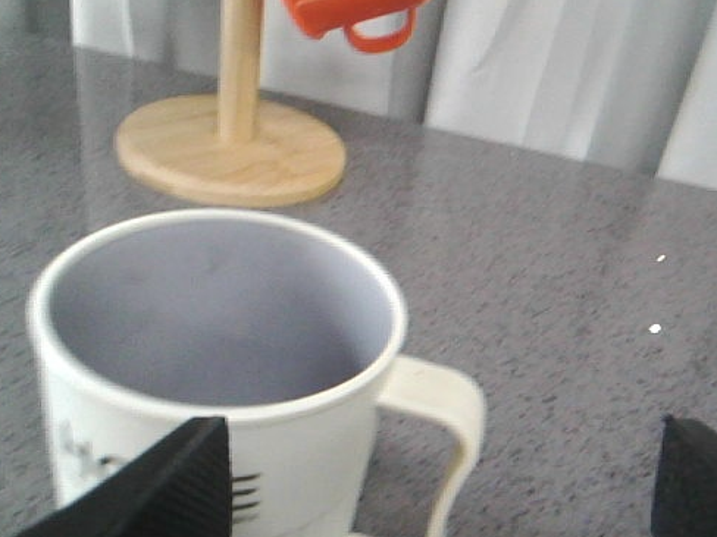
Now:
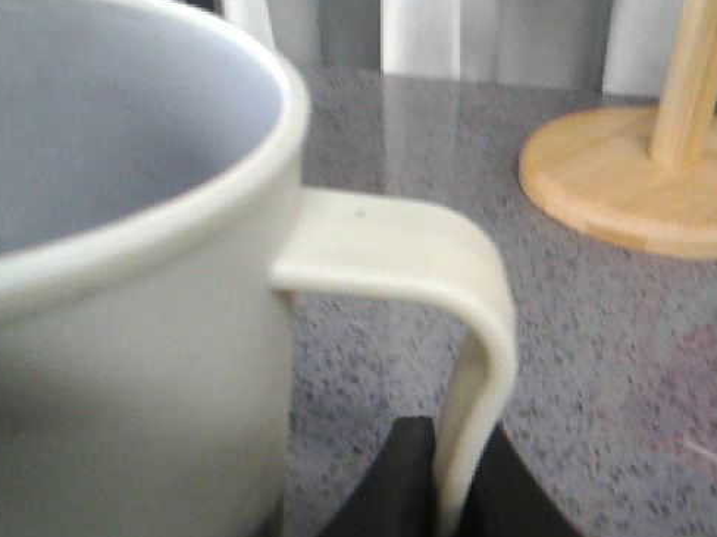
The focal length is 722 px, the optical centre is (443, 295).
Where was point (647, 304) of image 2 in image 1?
hidden
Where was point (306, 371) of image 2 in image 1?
out of view
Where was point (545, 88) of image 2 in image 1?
[203, 75]
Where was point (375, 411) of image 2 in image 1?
out of view
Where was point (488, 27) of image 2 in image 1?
[159, 19]
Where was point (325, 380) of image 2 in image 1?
out of view
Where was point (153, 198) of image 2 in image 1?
out of view
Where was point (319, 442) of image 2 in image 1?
out of view
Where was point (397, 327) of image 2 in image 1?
out of view
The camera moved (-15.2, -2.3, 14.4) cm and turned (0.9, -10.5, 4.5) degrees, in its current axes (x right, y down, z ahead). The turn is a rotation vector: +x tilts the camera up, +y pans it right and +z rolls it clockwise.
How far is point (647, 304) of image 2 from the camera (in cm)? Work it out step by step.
Match in image 1: hidden, so can't triangulate
Estimated depth ≈ 24.3 cm
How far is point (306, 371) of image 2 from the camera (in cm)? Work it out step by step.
Match in image 1: out of view, so can't triangulate
Estimated depth ≈ 20.9 cm
